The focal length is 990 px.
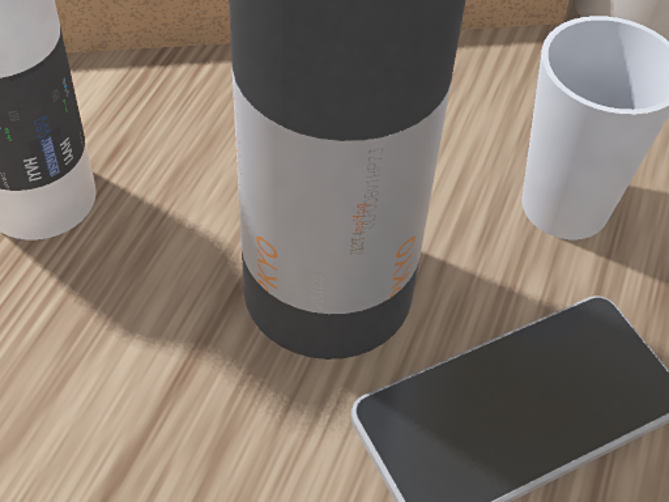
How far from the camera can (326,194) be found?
38.9 centimetres

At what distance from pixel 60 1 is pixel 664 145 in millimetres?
370

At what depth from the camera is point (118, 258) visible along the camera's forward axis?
1.706 feet

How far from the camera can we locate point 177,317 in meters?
0.50

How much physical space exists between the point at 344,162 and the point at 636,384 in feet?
0.66

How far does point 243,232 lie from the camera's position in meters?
0.45

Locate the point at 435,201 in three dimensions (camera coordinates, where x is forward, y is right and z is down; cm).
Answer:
(55.3, 5.7, -2.8)

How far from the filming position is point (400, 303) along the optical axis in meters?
0.48

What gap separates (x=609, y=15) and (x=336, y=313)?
311mm

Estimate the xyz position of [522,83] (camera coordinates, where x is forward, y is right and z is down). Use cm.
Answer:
(61.5, 11.8, -10.5)

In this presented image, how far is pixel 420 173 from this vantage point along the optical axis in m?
0.40

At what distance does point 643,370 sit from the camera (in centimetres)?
48.2

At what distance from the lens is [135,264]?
0.52 meters

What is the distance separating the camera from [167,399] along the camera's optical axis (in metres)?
0.47

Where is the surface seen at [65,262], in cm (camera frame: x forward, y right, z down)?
(51.7, -14.0, 0.6)
